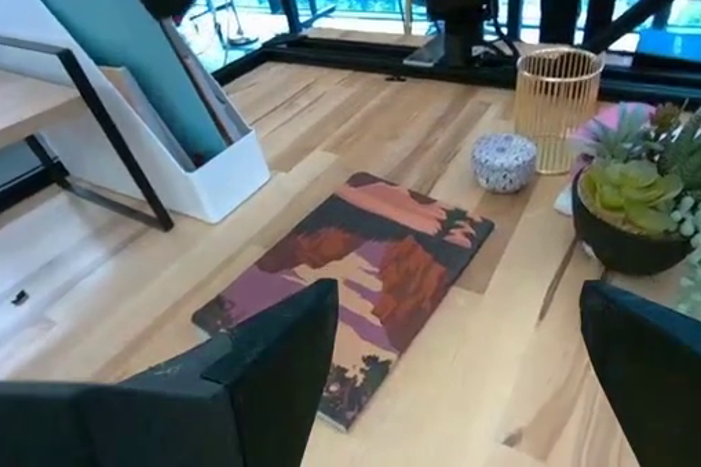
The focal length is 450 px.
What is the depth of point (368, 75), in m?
0.734
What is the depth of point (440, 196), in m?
0.469
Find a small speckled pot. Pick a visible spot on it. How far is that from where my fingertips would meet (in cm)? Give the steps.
Where the fingertips would meet: pixel (447, 301), depth ≈ 11.0 cm
Small speckled pot: pixel (504, 152), depth ≈ 44.8 cm
Forward = object depth - fingertip depth = 44.8 - 11.0 = 33.8 cm
Right of the fingertips ≈ 8.9 cm
Down from the fingertips ≈ -9.1 cm
Straight-line distance = √(forward² + right² + down²) = √(33.8² + 8.9² + (-9.1)²) = 36.1 cm
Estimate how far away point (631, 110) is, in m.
0.357
